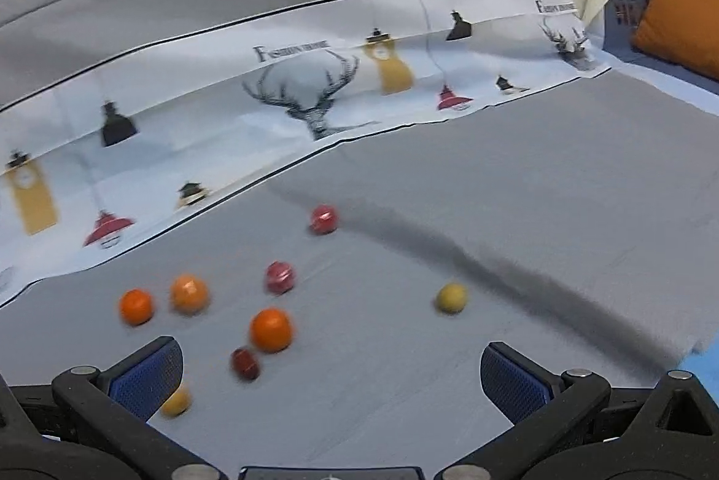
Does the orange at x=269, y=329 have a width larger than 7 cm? no
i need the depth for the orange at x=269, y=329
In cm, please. around 38.5 cm
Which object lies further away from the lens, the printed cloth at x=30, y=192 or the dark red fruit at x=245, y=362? the printed cloth
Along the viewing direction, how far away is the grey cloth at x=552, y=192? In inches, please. around 20.1 in
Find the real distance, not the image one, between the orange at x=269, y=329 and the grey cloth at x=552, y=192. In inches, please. around 14.4 in
